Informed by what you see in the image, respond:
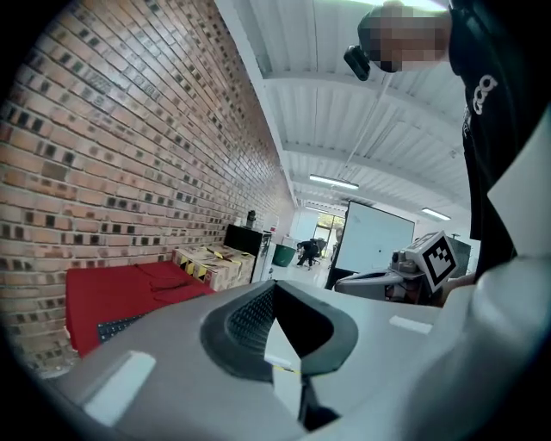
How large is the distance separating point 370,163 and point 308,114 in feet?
5.05

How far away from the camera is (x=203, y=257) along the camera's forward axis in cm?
80.8

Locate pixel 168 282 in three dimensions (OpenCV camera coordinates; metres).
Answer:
(-0.512, 0.315, 0.489)

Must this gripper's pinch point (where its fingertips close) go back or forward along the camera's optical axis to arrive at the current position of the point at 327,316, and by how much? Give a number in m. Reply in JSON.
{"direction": "back", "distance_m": 0.060}

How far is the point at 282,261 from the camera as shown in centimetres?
373.0

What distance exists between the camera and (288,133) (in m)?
2.25

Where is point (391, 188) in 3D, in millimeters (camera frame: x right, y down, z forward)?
(3129, -802, 2749)

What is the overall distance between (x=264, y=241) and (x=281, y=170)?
1.90 metres

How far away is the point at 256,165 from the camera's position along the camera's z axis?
5.284ft

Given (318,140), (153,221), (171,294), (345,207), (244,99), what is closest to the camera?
(171,294)

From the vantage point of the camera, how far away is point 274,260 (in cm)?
372.9

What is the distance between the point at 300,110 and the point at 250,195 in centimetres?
151.2

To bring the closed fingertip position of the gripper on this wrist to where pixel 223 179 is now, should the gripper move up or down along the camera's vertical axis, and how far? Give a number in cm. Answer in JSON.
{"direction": "up", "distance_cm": 39.9}

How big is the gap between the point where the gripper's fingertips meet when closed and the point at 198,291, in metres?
0.64

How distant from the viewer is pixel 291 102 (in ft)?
4.91

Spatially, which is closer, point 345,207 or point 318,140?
point 318,140

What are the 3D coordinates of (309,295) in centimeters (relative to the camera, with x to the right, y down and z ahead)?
(2.1, 4.7, 7.1)

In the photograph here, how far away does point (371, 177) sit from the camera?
268.4 cm

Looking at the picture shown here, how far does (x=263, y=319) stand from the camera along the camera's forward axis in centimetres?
7.6

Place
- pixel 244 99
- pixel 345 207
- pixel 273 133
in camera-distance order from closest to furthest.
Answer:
pixel 244 99 → pixel 273 133 → pixel 345 207

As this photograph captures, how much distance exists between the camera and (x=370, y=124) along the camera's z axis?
4.527 ft

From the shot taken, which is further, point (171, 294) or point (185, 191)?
point (185, 191)

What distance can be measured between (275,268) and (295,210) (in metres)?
2.56

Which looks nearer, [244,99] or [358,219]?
[244,99]

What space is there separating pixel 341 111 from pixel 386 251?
79.32 inches

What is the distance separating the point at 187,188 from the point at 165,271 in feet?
1.75

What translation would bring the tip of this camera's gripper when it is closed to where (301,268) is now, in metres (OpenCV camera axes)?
(0.911, 1.627, 4.030)
